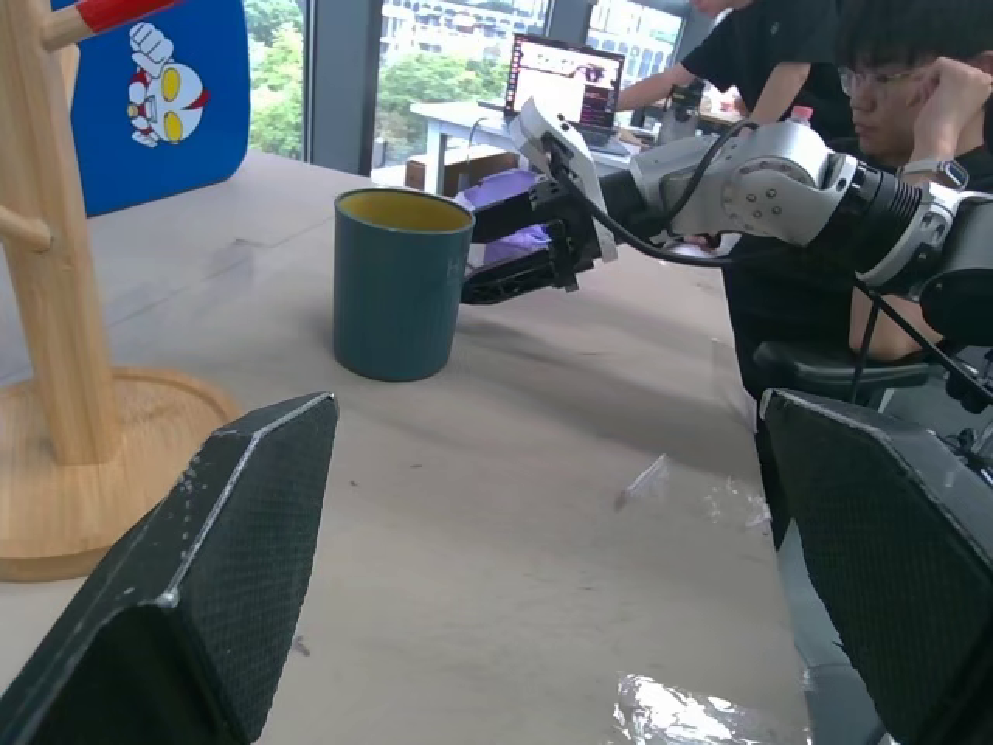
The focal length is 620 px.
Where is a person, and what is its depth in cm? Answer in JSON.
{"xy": [869, 79], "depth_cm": 81.4}
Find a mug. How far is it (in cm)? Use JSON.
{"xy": [396, 286], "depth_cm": 31.3}
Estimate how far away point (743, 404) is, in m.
0.395
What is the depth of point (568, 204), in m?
0.350
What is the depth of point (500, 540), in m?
0.258
